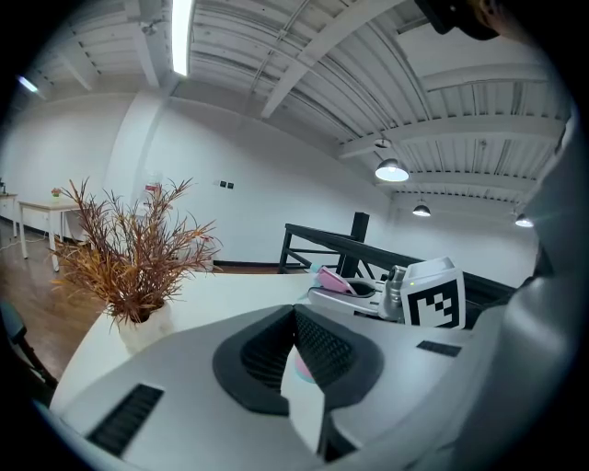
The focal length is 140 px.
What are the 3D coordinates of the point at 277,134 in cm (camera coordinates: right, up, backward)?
(-31.9, 182.6, -219.3)

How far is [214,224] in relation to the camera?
200.6cm

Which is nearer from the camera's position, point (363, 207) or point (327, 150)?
point (327, 150)

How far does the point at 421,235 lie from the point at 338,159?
146.30 inches

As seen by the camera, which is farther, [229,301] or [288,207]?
[288,207]

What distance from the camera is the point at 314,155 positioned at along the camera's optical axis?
8.705 ft

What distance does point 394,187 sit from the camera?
402.9cm

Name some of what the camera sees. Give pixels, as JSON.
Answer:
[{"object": "bottle", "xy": [331, 279]}]

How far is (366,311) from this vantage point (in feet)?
0.455

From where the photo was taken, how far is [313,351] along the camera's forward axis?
64mm

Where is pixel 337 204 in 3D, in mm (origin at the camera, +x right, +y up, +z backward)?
(1009, 726, -3195)

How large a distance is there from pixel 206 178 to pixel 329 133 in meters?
2.635

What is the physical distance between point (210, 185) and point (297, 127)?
1993mm

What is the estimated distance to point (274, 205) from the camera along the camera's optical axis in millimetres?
2460

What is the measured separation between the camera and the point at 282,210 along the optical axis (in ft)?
8.391

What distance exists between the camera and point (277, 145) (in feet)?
7.382

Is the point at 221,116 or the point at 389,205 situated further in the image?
the point at 389,205

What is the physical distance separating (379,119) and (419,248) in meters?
4.096
